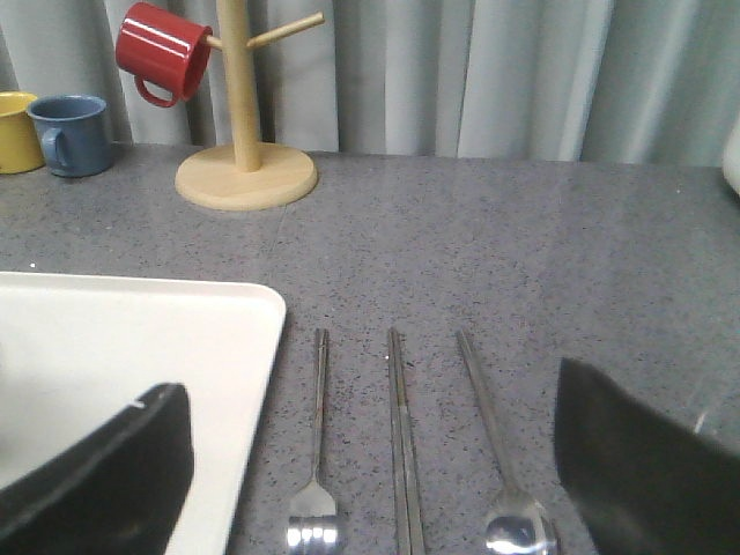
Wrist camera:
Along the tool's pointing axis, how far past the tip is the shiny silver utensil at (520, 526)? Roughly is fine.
13 centimeters.
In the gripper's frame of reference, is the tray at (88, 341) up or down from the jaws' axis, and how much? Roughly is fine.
Down: 12 centimeters.
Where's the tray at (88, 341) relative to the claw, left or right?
Left.
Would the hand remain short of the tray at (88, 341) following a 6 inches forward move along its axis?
Yes.
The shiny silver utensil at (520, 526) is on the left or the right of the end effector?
Right.
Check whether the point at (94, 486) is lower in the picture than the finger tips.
Yes.
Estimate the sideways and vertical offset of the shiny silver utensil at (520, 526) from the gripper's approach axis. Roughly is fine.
Right: 8 centimeters, down: 16 centimeters.
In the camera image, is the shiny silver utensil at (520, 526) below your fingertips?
Yes.
